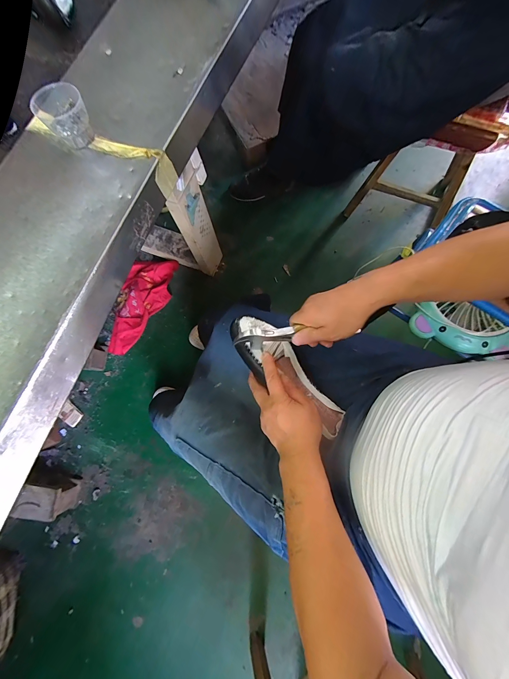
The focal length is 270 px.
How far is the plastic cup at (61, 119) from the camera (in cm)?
37.8
